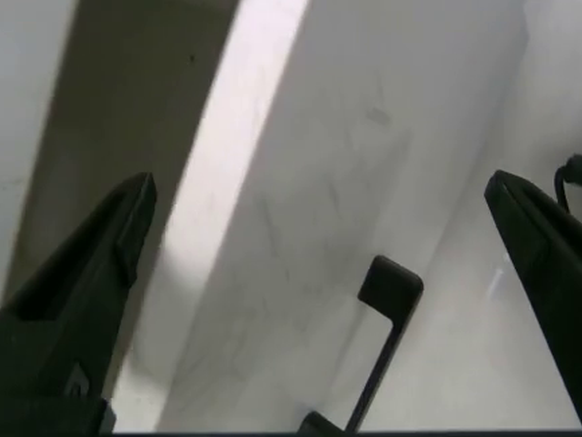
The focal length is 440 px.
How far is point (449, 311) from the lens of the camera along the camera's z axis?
0.549 metres

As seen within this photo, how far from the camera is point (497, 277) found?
20.62 inches

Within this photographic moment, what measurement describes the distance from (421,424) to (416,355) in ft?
0.291

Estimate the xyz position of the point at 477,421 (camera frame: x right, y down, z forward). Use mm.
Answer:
(227, 247, 535)

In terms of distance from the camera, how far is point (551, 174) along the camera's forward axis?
0.498 meters

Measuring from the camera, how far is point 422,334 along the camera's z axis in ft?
1.856

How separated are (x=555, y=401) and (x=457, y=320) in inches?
5.23

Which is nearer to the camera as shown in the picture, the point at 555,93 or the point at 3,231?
the point at 3,231

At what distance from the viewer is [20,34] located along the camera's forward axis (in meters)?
0.107

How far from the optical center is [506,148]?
52.3cm

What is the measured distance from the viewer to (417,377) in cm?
56.7

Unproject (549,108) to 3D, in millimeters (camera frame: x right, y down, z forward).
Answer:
(296, -127, 502)

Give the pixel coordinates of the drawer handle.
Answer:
(390, 287)

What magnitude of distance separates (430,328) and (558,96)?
31.4cm

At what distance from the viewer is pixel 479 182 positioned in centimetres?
55.4

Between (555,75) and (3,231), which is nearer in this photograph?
(3,231)

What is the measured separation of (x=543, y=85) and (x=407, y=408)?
42.9cm
